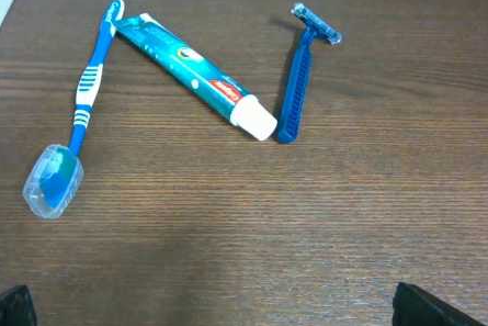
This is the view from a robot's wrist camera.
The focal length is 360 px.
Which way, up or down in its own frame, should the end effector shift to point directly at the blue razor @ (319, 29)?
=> up
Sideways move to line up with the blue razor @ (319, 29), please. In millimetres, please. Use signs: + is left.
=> -85
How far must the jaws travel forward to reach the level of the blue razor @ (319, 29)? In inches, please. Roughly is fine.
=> 9
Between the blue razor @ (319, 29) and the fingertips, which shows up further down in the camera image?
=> the fingertips
